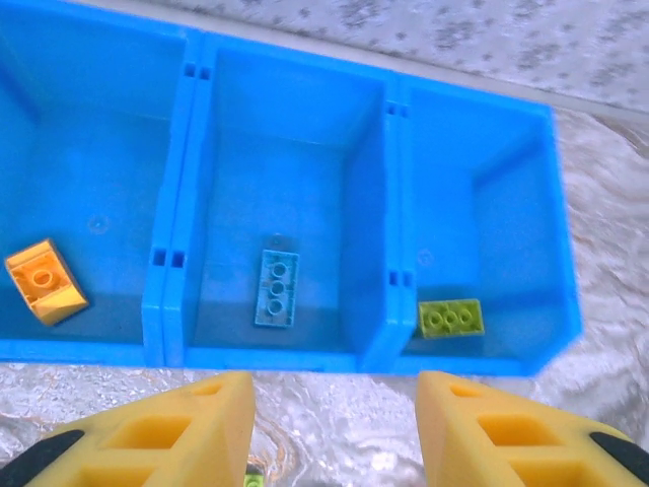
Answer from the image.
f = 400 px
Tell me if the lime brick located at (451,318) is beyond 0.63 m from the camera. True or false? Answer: false
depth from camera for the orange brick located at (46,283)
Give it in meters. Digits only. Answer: 0.297
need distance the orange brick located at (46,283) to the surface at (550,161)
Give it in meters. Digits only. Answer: 0.420
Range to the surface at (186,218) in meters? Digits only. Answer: 0.250
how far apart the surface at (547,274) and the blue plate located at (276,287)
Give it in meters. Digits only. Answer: 0.229
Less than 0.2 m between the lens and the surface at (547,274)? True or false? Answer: false
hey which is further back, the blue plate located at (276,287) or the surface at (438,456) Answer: blue plate located at (276,287)
